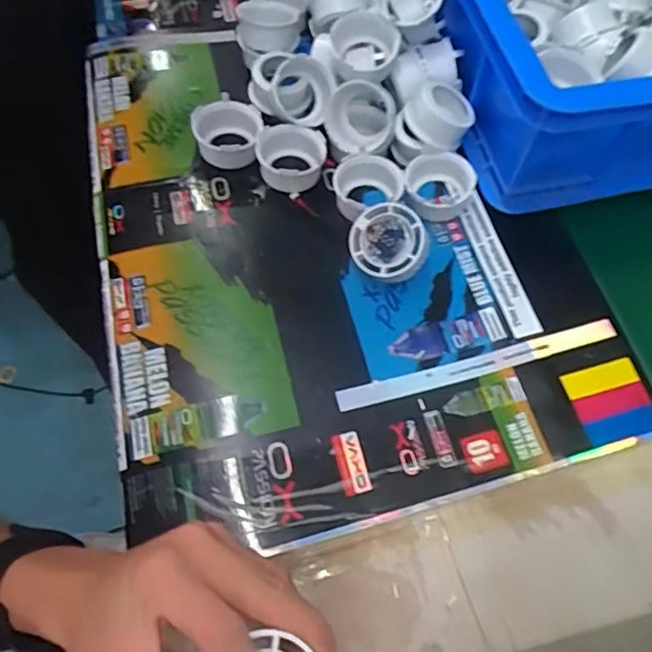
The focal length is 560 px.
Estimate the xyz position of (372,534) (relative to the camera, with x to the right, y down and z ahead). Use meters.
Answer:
(0.029, 0.125, 0.340)

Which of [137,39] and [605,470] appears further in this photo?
[137,39]

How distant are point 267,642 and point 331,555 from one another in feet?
0.29

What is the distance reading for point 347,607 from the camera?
1.061 feet

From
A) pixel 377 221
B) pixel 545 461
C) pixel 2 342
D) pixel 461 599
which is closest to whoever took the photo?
pixel 461 599

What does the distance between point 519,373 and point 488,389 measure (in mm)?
26

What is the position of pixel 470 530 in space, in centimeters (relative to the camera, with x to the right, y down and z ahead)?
(8.8, 12.4, 34.1)

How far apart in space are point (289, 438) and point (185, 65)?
14.55 inches

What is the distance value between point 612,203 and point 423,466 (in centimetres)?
38.3

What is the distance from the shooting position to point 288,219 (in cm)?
44.1

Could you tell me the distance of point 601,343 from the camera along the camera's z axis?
386 millimetres

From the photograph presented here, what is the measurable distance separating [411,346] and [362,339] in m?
0.04

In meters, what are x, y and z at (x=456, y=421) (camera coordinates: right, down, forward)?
(0.088, 0.064, 0.372)

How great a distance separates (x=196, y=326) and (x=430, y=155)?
22.4cm

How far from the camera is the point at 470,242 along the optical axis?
43.2 cm

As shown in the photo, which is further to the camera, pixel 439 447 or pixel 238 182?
pixel 238 182

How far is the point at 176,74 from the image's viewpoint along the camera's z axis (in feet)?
1.66

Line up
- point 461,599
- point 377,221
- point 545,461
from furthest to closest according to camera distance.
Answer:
point 377,221 > point 545,461 > point 461,599

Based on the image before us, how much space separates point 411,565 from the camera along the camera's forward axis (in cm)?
33.3

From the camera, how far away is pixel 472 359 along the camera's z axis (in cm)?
39.0

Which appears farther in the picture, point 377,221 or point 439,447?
point 377,221

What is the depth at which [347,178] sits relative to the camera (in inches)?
17.60

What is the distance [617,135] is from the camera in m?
0.38
